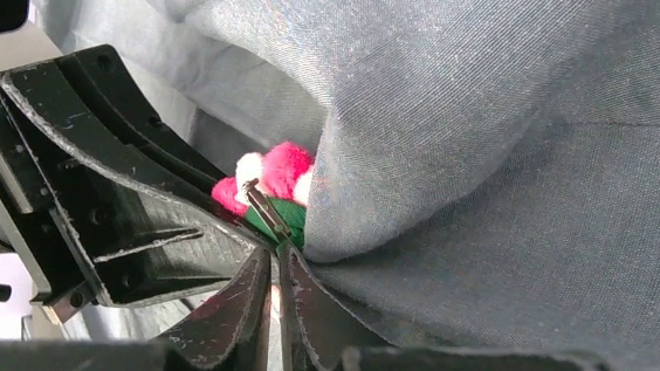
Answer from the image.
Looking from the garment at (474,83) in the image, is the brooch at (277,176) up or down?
down
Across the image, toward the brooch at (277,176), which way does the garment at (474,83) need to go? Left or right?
left
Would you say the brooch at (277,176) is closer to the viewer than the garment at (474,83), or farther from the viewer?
farther
